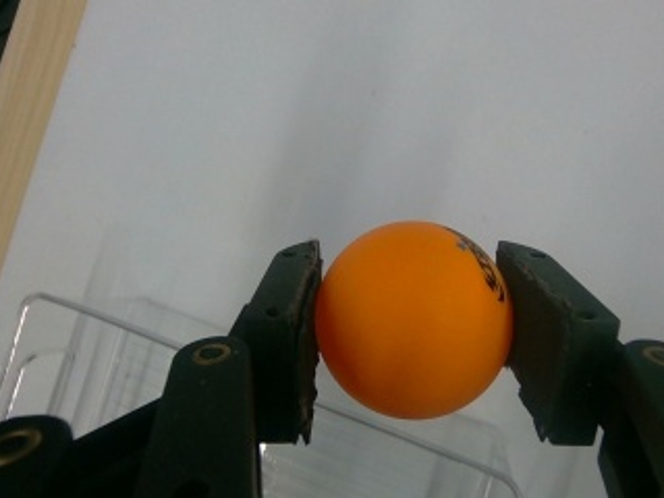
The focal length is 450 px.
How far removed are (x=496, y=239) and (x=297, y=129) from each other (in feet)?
0.48

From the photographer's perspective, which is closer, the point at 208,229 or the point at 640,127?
the point at 640,127

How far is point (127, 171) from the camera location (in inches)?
13.39

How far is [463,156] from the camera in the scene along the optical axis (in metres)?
0.26

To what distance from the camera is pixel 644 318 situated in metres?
0.23

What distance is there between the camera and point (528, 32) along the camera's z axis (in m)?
0.26

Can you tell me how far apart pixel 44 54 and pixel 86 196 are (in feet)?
0.47

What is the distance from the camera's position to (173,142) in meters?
0.33

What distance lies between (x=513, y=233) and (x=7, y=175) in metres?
0.40

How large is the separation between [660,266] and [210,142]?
0.945 feet

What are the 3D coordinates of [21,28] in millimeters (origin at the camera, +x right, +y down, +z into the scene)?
(-272, -195, 419)

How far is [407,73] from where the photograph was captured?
0.28 meters

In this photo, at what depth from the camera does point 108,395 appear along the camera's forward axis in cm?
32.1

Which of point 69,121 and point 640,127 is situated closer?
point 640,127

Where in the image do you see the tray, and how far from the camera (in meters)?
(86, 351), 0.333 meters

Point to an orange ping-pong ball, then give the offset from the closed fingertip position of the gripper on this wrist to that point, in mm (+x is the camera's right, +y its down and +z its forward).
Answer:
(411, 318), offset (-7, 3, -43)

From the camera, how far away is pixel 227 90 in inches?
12.60

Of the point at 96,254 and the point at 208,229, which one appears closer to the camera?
the point at 208,229

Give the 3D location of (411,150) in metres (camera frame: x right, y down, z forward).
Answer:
(0.050, -0.061, 0.274)
